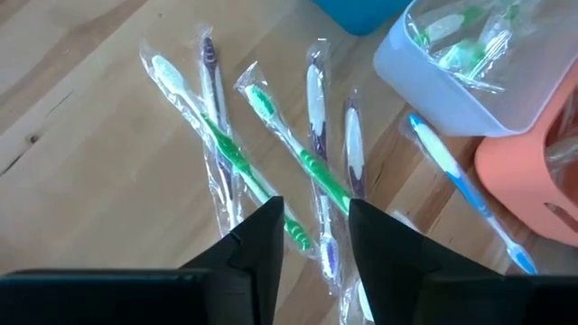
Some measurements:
Query: Does the orange bin at (510,159) appear somewhere other than right of the photo's centre?
a. yes
b. no
Result: b
Query: Suppose the picture were reflected as in a mirror. Where would the toothbrush at (430,141) sit relative to the gripper, left or right?
a. left
b. right
Result: a
Query: Taking leftward in the camera view as positive, is the sideways position of the toothbrush at (430,141) minus that of the gripper positive or negative?
a. negative
b. positive
Result: a
